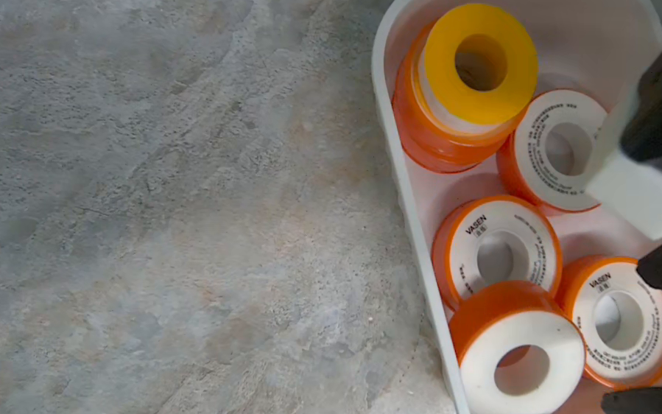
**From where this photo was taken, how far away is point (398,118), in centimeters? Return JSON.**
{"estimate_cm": 27}

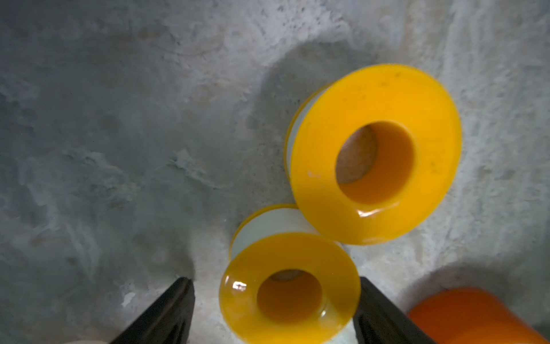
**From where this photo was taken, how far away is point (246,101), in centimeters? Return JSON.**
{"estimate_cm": 8}

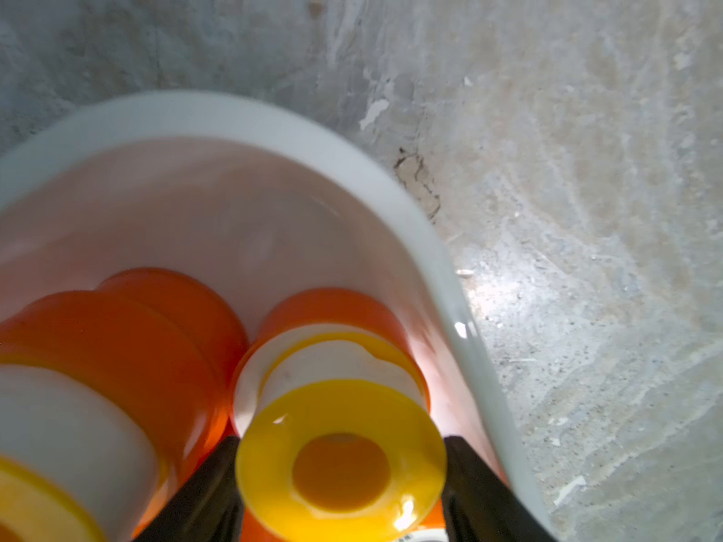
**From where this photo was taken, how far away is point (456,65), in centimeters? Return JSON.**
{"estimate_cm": 11}

